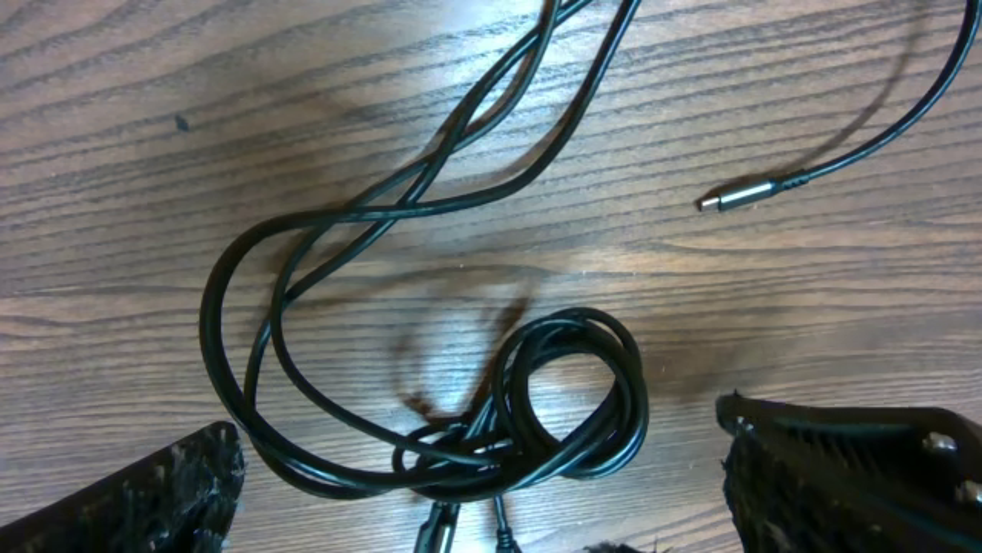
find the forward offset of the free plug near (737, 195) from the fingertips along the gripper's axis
Something like 141 millimeters.
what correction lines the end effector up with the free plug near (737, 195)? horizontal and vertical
108 millimeters right and 9 millimeters up, roughly.
